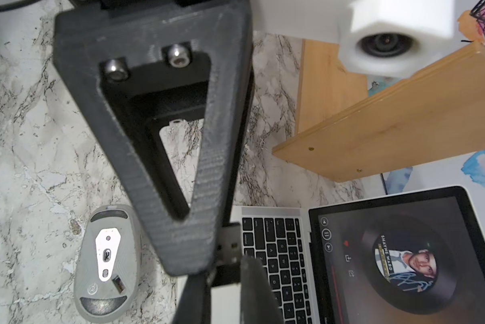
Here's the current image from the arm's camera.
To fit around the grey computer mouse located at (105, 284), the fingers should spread 6cm.
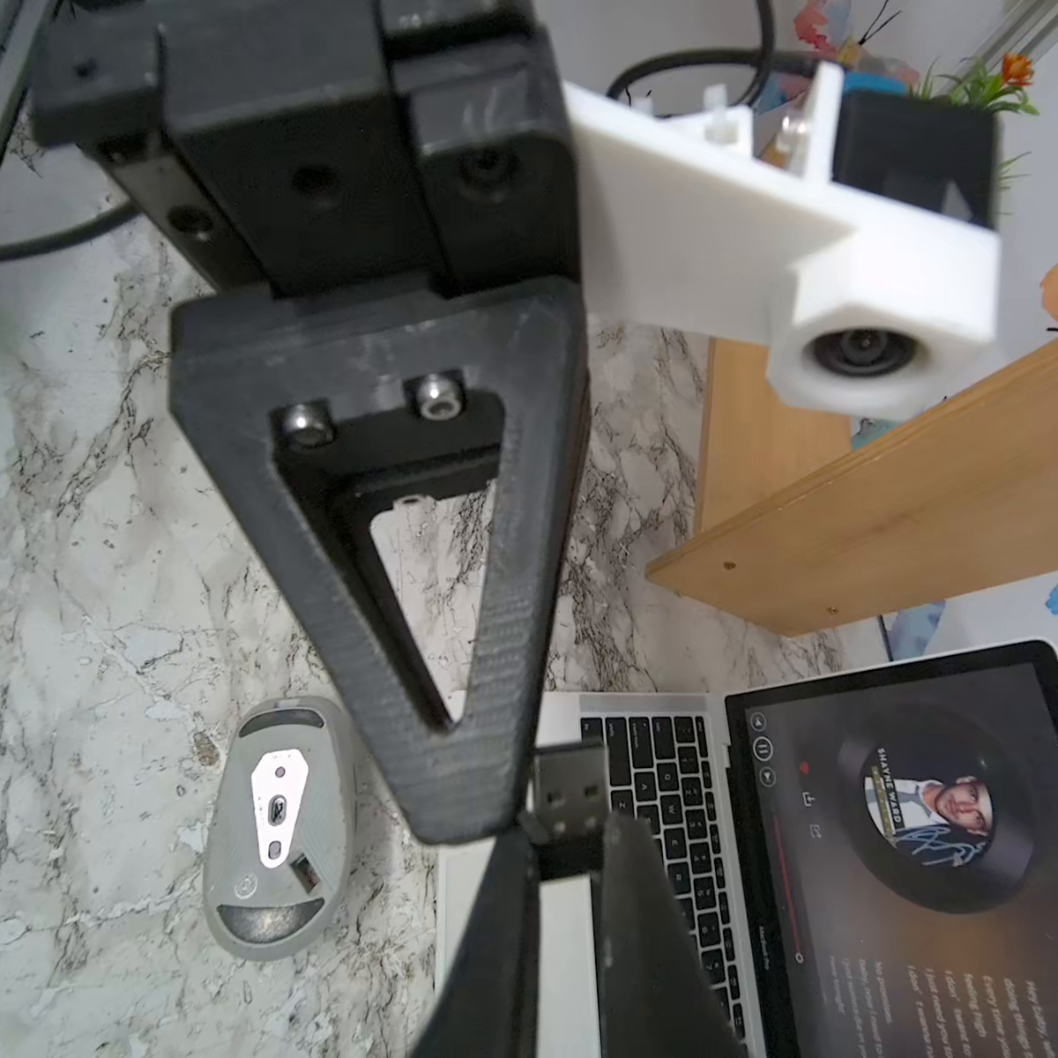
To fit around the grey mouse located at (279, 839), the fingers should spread 6cm.
